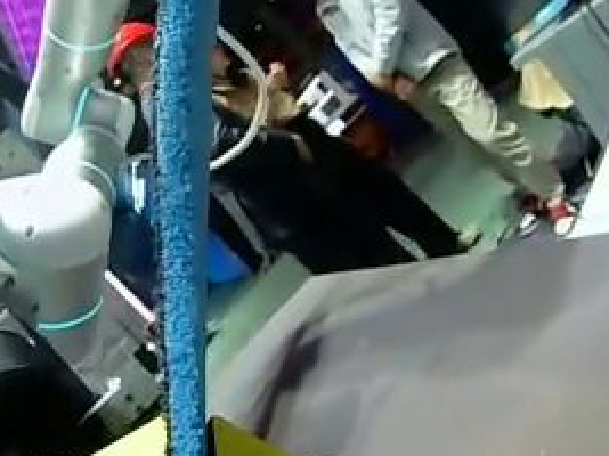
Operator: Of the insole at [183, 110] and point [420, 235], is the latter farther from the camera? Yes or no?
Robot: yes
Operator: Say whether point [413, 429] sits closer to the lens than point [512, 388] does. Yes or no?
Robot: no
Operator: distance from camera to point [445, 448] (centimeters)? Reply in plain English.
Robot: I'd say 27.5 cm.
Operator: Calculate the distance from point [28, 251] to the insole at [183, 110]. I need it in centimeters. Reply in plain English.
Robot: I'd say 30.2 cm.
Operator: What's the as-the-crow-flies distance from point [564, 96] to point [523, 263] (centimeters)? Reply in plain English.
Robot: About 163.7 cm.
